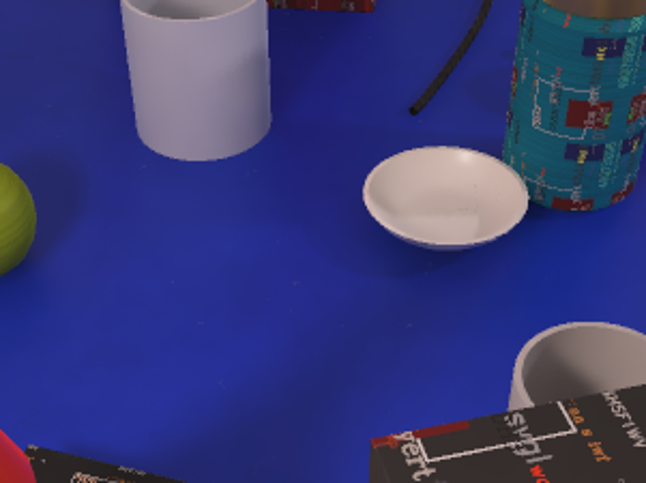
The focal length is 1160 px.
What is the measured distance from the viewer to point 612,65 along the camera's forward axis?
64.9 cm

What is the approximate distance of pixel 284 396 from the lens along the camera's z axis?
1.969 feet

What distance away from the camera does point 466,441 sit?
14.09 inches

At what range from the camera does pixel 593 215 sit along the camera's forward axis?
71.7 centimetres

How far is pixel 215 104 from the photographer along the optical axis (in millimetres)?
740

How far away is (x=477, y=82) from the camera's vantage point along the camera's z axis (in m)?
0.836

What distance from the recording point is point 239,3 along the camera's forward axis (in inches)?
30.81

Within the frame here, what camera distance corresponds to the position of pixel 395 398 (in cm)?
59.9
